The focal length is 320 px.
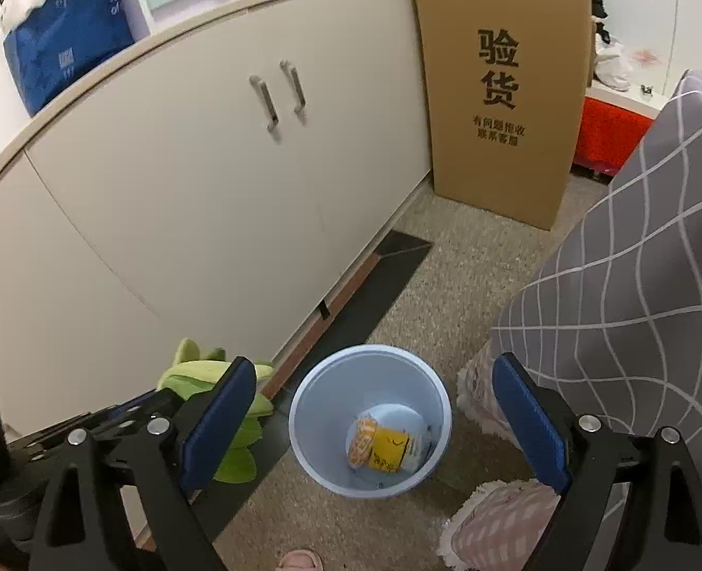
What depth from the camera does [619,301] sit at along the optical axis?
0.12 meters

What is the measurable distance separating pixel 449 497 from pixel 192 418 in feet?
2.21

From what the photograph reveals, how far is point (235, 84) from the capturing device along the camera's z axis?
408mm

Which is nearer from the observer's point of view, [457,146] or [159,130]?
[159,130]

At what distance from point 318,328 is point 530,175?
0.75 metres

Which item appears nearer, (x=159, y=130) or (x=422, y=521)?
(x=159, y=130)

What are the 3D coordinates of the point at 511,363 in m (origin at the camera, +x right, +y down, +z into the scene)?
(0.054, 0.027, 0.098)

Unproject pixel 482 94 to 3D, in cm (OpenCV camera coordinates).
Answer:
(34.6, -50.8, 70.6)

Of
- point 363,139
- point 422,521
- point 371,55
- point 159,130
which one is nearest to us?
point 159,130

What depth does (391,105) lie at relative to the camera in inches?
29.08

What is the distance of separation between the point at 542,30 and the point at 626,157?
672mm

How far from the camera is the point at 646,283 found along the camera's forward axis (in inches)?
3.83

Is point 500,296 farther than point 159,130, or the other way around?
point 500,296

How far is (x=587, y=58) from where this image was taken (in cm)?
46.2

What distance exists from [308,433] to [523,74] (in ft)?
3.01

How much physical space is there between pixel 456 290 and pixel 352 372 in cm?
42.7

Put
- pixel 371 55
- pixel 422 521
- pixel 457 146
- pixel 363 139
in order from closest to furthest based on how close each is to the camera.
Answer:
1. pixel 422 521
2. pixel 371 55
3. pixel 363 139
4. pixel 457 146

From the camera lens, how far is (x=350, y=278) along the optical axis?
35.57 inches

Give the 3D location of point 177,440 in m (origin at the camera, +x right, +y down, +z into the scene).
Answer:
(-0.047, 0.041, 0.070)

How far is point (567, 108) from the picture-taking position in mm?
588

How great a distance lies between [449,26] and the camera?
0.60 meters

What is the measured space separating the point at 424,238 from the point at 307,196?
0.47 m

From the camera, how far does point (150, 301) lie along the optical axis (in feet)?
1.45
